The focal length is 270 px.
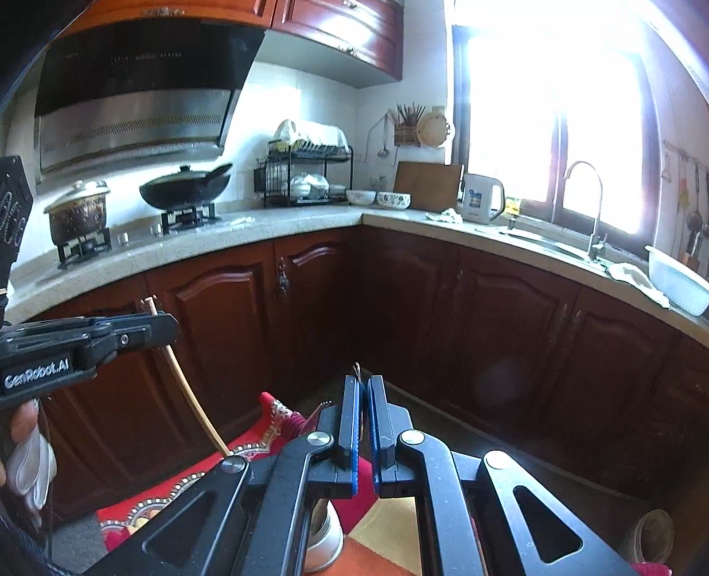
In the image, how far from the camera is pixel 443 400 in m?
1.054

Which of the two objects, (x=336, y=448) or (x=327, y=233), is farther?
(x=327, y=233)

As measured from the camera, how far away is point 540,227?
101.8cm

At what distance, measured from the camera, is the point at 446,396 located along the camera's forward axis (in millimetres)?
1034

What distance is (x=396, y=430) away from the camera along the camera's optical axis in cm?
8.8

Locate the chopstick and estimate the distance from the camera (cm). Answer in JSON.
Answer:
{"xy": [186, 390], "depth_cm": 15.1}

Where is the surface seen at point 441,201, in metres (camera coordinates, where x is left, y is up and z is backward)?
(-0.431, 0.582, -1.268)

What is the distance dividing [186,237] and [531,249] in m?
0.915

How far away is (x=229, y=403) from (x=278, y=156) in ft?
3.513

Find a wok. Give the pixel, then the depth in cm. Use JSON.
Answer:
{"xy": [186, 191], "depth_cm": 63.3}

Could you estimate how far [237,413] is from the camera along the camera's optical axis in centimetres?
88.7

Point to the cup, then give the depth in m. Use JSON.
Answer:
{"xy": [326, 539], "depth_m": 0.205}

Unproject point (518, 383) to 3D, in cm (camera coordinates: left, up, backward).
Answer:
(-55.0, -23.1, -79.5)

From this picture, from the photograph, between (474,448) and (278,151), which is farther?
(278,151)

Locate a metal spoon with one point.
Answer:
[360,412]

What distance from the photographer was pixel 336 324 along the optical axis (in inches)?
45.64

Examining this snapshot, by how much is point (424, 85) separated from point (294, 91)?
71.9 cm

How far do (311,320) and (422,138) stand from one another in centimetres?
110.3

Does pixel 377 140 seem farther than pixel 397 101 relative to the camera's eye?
Yes

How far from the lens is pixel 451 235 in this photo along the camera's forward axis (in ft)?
2.618

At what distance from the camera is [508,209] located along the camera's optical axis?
1108 millimetres
